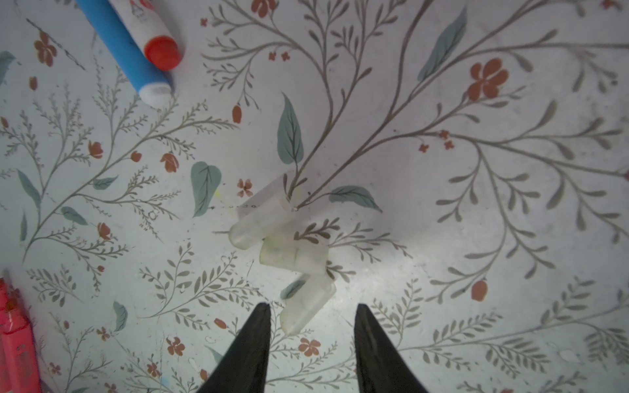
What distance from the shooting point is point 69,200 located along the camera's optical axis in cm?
15.5

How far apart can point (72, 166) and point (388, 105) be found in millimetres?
204

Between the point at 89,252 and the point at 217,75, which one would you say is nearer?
the point at 217,75

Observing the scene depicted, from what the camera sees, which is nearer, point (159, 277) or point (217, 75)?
point (217, 75)

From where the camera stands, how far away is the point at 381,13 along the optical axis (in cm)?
9.6

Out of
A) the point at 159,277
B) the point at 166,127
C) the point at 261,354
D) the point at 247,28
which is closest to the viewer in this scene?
the point at 261,354

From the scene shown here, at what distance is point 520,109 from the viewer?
9.3 centimetres

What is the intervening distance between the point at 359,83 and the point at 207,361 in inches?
7.91

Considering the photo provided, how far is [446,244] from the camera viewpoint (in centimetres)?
11.1

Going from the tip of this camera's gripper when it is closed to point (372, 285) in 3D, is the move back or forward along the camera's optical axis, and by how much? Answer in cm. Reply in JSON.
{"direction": "forward", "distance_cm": 2.9}

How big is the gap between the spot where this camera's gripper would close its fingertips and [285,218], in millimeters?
44

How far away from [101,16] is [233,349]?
0.512ft

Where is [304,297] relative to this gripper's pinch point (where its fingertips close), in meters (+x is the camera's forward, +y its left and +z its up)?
(0.038, 0.004, -0.010)

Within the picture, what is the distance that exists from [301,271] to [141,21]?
143mm

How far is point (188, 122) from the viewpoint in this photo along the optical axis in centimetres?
12.5

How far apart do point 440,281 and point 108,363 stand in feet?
0.868

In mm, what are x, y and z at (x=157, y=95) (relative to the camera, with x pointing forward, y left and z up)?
(115, 81, 47)

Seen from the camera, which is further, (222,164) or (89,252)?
(89,252)

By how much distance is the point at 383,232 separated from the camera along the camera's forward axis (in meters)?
0.116

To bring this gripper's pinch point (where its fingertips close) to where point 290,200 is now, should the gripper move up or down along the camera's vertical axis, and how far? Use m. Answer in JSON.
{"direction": "up", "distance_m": 0.045}

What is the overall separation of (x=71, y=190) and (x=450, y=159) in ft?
0.781

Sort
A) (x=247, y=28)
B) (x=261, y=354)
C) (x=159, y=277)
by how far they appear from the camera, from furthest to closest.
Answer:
(x=159, y=277) → (x=247, y=28) → (x=261, y=354)

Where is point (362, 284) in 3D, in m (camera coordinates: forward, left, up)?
(0.124, -0.028, -0.049)

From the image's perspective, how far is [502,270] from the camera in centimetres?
10.8

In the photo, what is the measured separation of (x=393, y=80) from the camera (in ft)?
0.330

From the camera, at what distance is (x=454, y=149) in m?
0.101

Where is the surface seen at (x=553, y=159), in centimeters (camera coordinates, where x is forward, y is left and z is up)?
(9.5, -10.4, 1.3)
